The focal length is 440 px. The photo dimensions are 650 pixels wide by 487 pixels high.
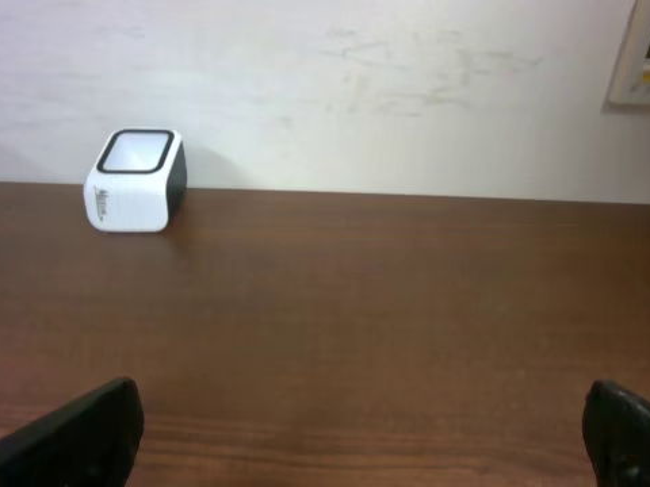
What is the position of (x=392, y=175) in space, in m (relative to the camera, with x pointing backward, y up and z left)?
(-0.617, 0.097, -0.096)

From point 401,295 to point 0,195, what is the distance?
1.834 ft

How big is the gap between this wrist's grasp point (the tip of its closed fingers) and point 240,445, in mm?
215

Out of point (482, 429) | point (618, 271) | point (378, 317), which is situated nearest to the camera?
point (482, 429)

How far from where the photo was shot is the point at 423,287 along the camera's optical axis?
429mm

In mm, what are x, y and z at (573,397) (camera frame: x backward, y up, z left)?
(-308, -113, -183)

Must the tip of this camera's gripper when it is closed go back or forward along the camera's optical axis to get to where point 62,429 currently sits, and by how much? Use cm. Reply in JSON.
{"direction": "back", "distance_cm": 1.9}

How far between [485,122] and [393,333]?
34.8 cm

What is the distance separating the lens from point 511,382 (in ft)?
1.055

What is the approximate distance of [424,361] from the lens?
1.116 feet

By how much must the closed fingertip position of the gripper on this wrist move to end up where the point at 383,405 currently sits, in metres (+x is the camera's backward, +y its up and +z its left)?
(-0.211, -0.079, -0.035)

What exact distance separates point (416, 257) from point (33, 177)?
0.557 meters

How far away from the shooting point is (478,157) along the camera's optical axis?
595 mm

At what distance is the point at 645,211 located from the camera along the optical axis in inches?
23.21

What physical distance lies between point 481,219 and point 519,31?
0.766 ft

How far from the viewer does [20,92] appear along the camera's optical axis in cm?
59.5

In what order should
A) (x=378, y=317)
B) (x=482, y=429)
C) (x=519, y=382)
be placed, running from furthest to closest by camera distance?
(x=378, y=317) > (x=519, y=382) > (x=482, y=429)

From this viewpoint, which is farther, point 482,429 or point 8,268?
point 8,268

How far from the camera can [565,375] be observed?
326 mm

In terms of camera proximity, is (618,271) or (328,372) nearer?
(328,372)

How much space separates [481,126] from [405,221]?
0.549 ft

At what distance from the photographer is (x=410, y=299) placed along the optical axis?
41.1cm

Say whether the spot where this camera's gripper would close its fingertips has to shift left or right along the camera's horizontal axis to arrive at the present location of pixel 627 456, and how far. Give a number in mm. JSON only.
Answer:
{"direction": "right", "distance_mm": 48}

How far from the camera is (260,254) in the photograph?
482mm

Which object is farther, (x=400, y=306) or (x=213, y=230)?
(x=213, y=230)

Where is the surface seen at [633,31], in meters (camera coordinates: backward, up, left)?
(-0.497, 0.256, -0.371)

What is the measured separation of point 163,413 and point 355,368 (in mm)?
137
